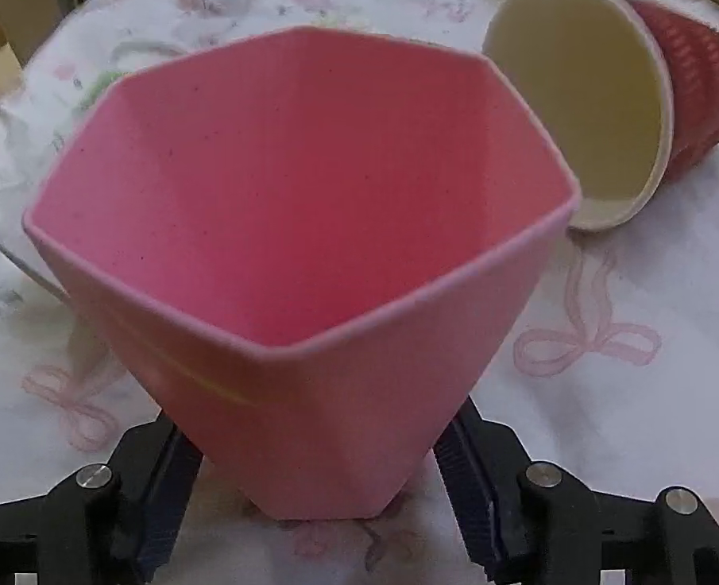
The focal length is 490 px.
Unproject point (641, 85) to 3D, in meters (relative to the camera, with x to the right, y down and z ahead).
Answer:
(0.083, -0.058, 0.116)

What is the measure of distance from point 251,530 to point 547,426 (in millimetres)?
86

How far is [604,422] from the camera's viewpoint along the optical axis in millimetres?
126

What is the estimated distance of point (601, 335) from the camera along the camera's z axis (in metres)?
0.143

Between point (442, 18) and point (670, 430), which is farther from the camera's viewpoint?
point (442, 18)

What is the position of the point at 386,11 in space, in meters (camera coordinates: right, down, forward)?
(0.021, -0.184, 0.286)

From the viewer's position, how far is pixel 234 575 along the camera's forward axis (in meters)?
0.109

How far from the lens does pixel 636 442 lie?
121 millimetres

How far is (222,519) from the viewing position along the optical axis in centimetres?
11.9

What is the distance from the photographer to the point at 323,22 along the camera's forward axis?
0.279 metres

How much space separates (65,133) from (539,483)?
272mm

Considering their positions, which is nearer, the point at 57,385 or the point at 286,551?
the point at 286,551

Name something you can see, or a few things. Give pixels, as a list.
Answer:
- pink faceted cup (299, 246)
- floral bed sheet (696, 483)

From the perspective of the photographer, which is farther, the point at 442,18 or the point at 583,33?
the point at 442,18

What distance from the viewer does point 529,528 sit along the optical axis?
0.071 meters

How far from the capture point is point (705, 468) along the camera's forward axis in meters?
0.112

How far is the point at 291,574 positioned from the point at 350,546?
17 mm

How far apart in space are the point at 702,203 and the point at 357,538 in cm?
18.6
